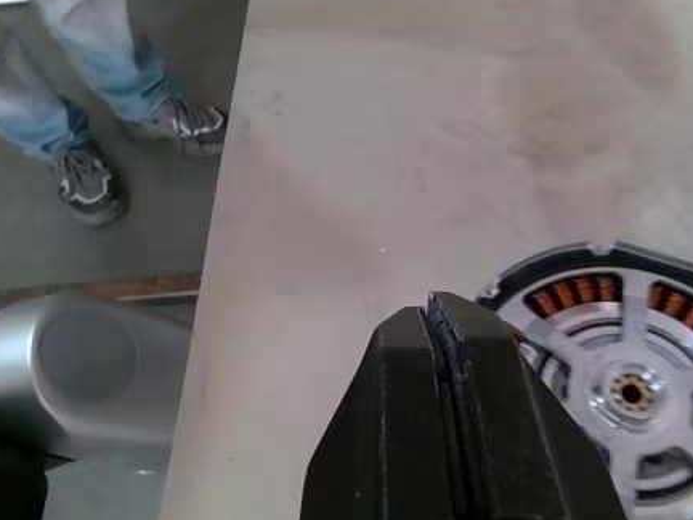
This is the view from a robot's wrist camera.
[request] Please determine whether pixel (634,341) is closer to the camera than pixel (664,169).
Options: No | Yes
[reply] Yes
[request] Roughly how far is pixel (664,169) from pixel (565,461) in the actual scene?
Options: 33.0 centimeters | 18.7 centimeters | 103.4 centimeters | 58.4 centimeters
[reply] 18.7 centimeters
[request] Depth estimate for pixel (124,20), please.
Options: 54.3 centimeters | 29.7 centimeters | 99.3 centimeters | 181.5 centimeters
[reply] 99.3 centimeters
